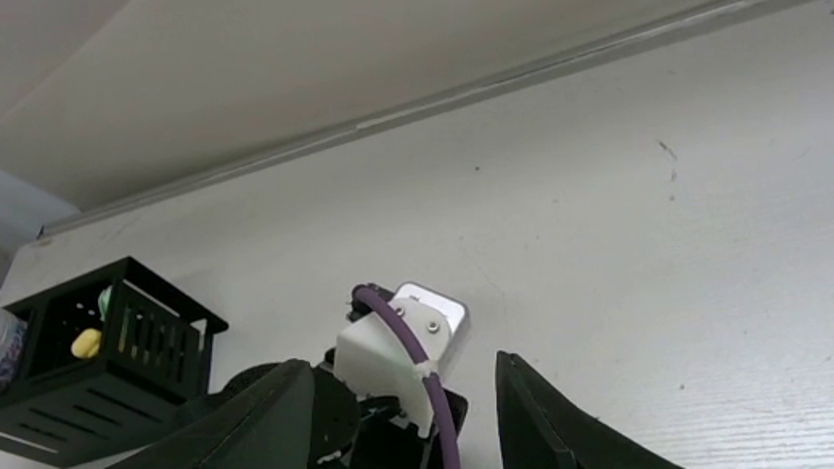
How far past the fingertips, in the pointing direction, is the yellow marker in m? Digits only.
0.189
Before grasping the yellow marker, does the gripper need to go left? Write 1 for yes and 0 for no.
1
